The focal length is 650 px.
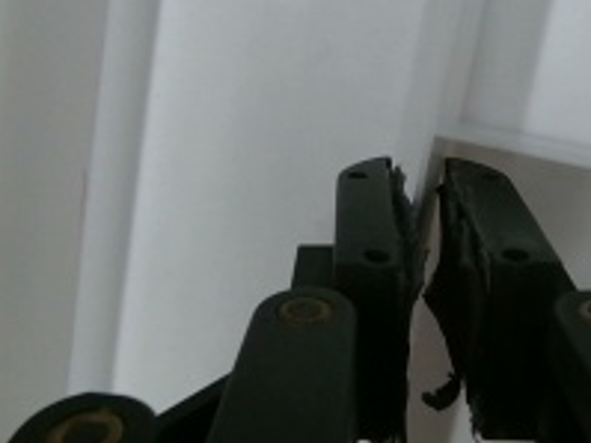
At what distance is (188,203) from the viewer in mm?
134

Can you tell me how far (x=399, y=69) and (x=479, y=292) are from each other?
0.050 m

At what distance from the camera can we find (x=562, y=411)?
0.066 m

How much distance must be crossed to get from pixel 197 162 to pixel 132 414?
7.6 cm

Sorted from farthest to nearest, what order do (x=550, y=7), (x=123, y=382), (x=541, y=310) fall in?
(x=123, y=382) > (x=550, y=7) > (x=541, y=310)

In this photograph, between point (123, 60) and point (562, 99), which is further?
point (123, 60)

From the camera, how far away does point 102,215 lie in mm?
140

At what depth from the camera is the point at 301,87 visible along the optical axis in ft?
0.391

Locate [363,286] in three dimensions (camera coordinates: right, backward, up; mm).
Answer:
(8, -75, -7)

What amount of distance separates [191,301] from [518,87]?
78 mm

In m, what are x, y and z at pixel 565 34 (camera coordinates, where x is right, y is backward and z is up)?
(0.044, -0.099, 0.030)

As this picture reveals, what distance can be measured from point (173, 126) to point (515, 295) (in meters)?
0.082

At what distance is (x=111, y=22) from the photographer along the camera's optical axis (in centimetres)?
13.0

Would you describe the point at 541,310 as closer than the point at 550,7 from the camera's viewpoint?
Yes

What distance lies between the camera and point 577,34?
99 mm

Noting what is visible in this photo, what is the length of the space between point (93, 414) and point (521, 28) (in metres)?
0.084

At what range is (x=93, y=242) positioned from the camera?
0.141 meters

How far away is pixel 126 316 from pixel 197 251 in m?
0.024

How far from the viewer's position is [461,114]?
96mm

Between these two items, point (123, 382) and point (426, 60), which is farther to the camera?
point (123, 382)

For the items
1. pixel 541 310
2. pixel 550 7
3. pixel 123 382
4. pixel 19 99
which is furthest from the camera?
pixel 123 382

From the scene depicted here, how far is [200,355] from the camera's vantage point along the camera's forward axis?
0.136 metres

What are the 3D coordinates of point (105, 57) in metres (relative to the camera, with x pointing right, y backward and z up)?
(-0.038, -0.132, 0.033)
